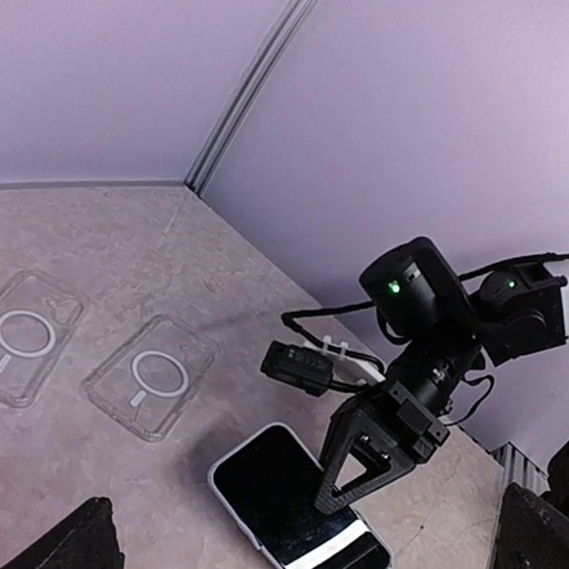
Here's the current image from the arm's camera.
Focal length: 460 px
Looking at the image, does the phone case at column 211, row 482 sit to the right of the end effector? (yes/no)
No
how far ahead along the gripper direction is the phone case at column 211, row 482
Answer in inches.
6.2 inches
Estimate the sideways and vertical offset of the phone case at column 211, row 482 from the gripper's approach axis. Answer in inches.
Left: 2.6 inches and down: 6.6 inches
